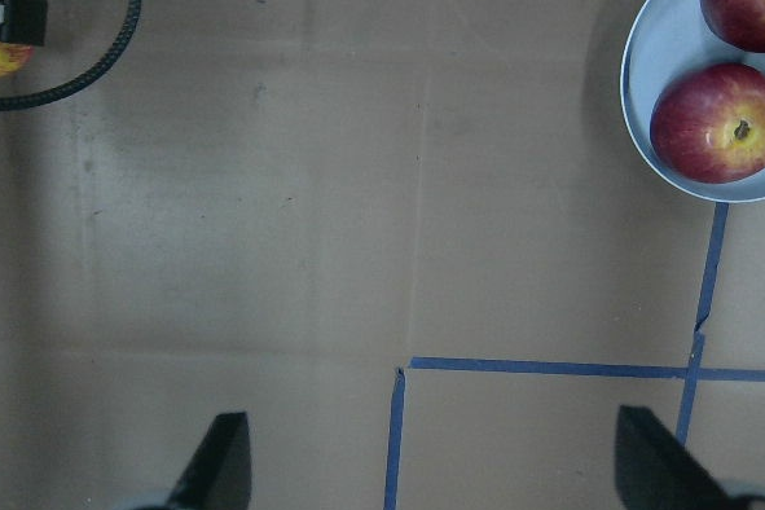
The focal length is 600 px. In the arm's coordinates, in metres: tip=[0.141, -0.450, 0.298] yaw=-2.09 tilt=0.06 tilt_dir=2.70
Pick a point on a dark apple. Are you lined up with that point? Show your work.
Dark apple: at (720, 126)
Going straight down, the gripper lands at: (400, 225)
Offset right in the picture ≈ 0.202 m
Offset up in the picture ≈ 0.073 m
Picture right, in the arm's axes = (cos(yaw), sin(yaw)) = (cos(-2.09), sin(-2.09)) = (-0.496, -0.868)
Picture up, in the arm's axes = (-sin(yaw), cos(yaw)) = (0.868, -0.496)
Move = offset right · picture right + offset up · picture up = 0.202 · (-0.496, -0.868) + 0.073 · (0.868, -0.496) = (-0.037, -0.212) m
Target = tip + move = (0.141, -0.450) + (-0.037, -0.212) = (0.104, -0.662) m
Distance to move = √((-0.037)² + (-0.212)²) = 0.215 m
Lined up (within 0.02 m)? 0.215 ≥ 0.02, so no
